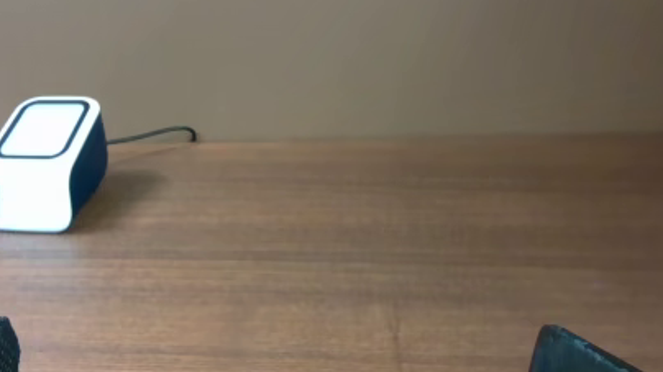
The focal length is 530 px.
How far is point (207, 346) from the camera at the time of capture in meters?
0.345

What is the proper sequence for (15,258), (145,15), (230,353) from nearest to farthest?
(230,353) < (15,258) < (145,15)

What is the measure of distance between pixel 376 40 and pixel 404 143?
0.404 feet

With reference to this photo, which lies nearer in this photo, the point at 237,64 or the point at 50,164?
the point at 50,164

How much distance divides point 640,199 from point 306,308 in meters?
0.341

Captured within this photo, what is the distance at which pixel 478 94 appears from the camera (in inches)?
24.52

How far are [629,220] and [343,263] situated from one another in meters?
0.257

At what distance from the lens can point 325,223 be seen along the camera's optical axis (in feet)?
1.560

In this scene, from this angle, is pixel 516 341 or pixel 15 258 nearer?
pixel 516 341

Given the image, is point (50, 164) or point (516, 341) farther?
point (50, 164)

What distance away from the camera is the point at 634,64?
0.618 m

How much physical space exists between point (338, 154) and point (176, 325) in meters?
0.294

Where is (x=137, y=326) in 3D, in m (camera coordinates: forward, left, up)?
(0.357, 0.133, -0.096)

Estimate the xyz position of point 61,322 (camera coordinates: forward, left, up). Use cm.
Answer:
(35.9, 18.8, -9.5)

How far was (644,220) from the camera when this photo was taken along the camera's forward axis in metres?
0.490

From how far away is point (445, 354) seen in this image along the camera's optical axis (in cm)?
34.7

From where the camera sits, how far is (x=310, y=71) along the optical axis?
1.952 ft

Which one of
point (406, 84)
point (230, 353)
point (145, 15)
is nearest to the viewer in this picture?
point (230, 353)

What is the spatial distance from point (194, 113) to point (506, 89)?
36.0 centimetres

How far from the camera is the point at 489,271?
422mm

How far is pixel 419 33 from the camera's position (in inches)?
22.93

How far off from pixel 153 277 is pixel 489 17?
0.434 metres

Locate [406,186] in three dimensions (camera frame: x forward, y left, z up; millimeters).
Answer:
(535, -72, 1)
